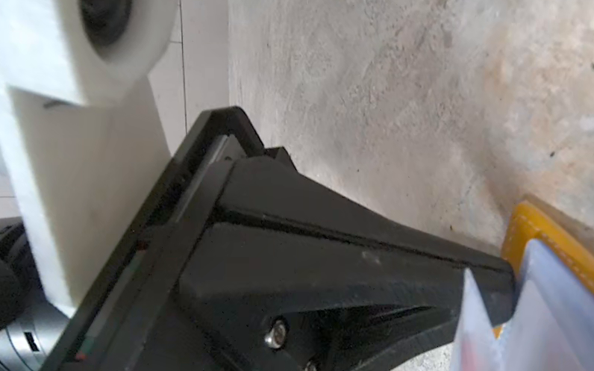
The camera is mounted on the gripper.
[request] Range to the point at (66, 171)?
[reply] 118 millimeters.
[request] In this picture, how far from the camera is the point at (440, 307)?
[reply] 131 millimeters.
[request] What's the 3D distance the point at (72, 268) to the point at (440, 307)?
[reply] 89 millimeters.
[request] Checking: how far is the point at (439, 261) from my camera right now?
[reply] 122 millimeters.
[request] Tell me the distance between the camera and the point at (416, 261).
[reply] 122 millimeters.
[request] what is distance of the point at (83, 156) to the camera
[reply] 121 millimeters.
[request] The point at (439, 261) to the point at (416, 261), how far?
[reply] 6 millimeters.
[request] Given 200 millimeters, is the point at (72, 268) nearer the camera than that?
[reply] Yes.
